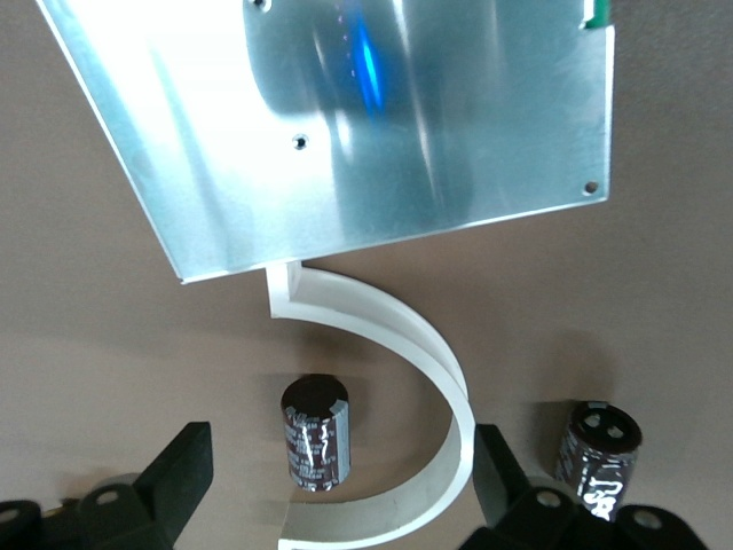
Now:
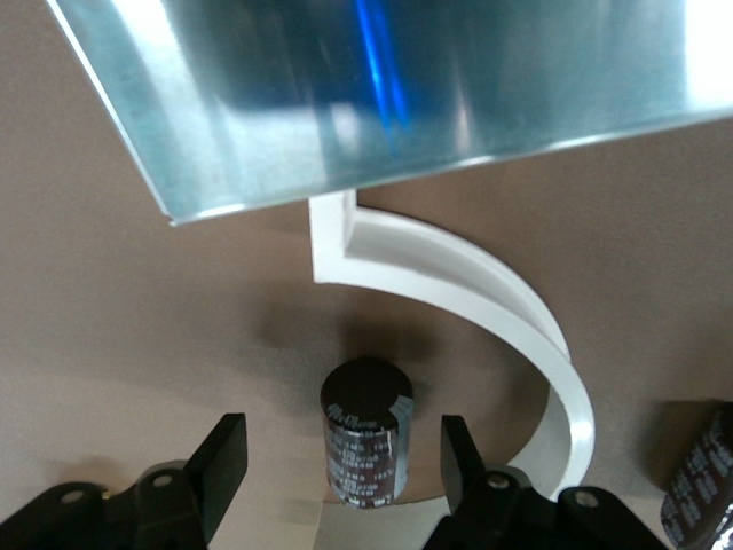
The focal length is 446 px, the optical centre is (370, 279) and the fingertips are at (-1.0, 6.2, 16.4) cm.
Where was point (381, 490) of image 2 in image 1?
[328, 474]
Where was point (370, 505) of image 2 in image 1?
[320, 487]
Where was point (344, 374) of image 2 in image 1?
[298, 386]
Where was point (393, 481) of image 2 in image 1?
[336, 467]
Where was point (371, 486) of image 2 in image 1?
[319, 470]
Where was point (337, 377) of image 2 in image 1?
[293, 388]
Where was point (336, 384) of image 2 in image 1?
[292, 393]
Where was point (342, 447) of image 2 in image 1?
[296, 439]
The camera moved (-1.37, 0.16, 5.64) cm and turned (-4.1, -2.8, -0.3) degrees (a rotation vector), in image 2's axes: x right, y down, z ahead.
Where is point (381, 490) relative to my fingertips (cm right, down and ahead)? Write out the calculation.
Same point in image 1: (328, 474)
Lens distortion: small
Corrected for the turn = (328, 474) rotated by (4.1, 2.8, 0.3) degrees = (350, 436)
Disparity in y = 436 - 490 = -54 px
Pixels from centre = 436 - 279 = 157 px
Depth = (focal length * move down - pixels from centre * move ahead) / disparity = (446 * 0.16 - 157 * 5.64) / (-54) = (71.36 - 885.48) / (-54) = -814.12 / (-54) = 15.1 cm
Right of the camera = (x - centre x) * depth / focal length = (381 - 370) * 15.1 / 446 = 0.4 cm
Down from the camera = (y - centre y) * depth / focal length = (490 - 279) * 15.1 / 446 = 7.1 cm
From the fingertips = (right, down, depth) - fingertips = (0.4, 7.1, 15.1) - (-1.0, 6.2, 16.4) = (1.4, 0.9, -1.3) cm
Between the fingers? yes
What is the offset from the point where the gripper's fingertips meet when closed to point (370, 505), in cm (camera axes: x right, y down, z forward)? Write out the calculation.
Same point in image 1: (320, 487)
Lens distortion: small
Corrected for the turn = (320, 487) rotated by (4.1, 2.8, 0.3) degrees = (342, 448)
Disparity in y = 448 - 505 = -57 px
Pixels from centre = 448 - 279 = 169 px
Depth = (focal length * move down - pixels from centre * move ahead) / disparity = (446 * 0.16 - 169 * 5.64) / (-57) = (71.36 - 953.16) / (-57) = -881.8 / (-57) = 15.5 cm
Right of the camera = (x - centre x) * depth / focal length = (370 - 370) * 15.5 / 446 = 0.0 cm
Down from the camera = (y - centre y) * depth / focal length = (505 - 279) * 15.5 / 446 = 7.9 cm
From the fingertips = (right, down, depth) - fingertips = (0.0, 7.9, 15.5) - (-1.0, 6.2, 16.4) = (1.0, 1.7, -0.9) cm
Between the fingers? maybe
